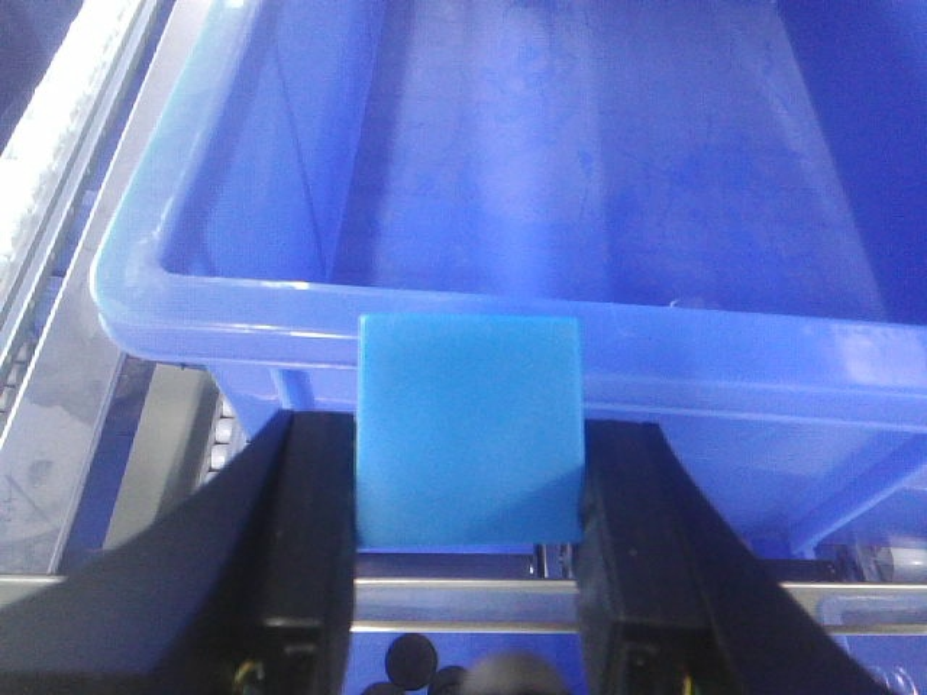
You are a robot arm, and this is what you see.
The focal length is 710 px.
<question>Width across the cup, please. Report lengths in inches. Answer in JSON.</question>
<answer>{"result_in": null}</answer>
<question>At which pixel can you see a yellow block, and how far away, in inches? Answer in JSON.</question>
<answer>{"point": null, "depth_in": null}</answer>
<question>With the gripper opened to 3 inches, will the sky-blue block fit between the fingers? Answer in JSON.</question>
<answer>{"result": true}</answer>
